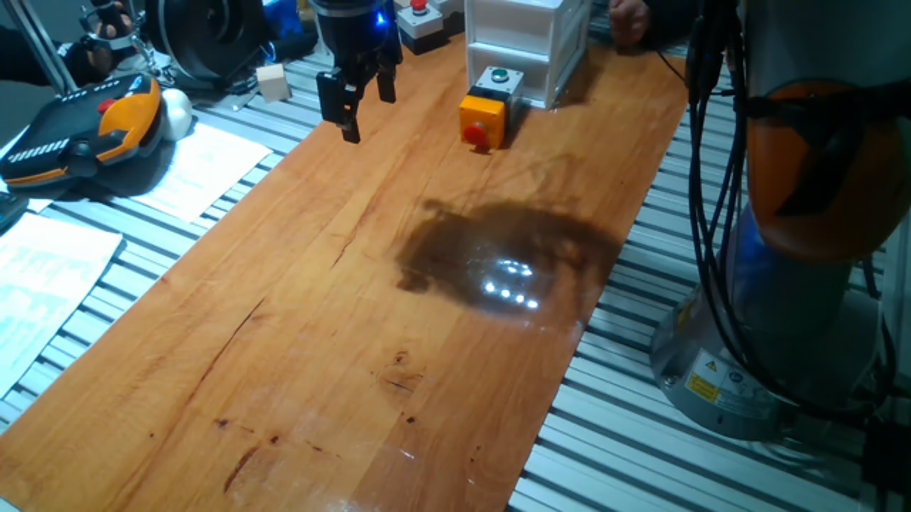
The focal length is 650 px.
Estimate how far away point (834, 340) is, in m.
0.668
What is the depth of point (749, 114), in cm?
51.6
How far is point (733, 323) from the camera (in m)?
0.684
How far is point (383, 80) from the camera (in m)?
0.840
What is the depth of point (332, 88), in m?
0.728
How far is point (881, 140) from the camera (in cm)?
46.3
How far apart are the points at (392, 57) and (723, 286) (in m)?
0.484
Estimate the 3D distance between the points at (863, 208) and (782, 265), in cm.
7.9
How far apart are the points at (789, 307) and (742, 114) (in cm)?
23.3
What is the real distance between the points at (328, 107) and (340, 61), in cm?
5.4
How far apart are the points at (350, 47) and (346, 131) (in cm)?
10.6
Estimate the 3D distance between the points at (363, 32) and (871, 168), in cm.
49.9
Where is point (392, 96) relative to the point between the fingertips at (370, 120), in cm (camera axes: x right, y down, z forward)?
2.6, -3.5, 1.4
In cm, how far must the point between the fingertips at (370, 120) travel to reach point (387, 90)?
4.7
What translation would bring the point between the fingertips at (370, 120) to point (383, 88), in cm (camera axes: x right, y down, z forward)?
1.5, -4.3, 1.2
